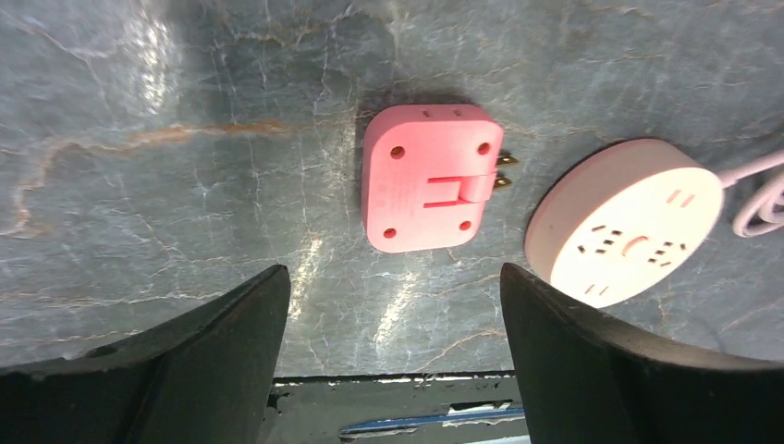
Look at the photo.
Q: If a grasp were aimed at the exact centre of this view, on which side of the round pink socket would the gripper close, right or left?
A: Left.
Q: If the round pink socket and the red-pink plug swapped places, which one would move leftward in the picture, the red-pink plug or the round pink socket?
A: The round pink socket.
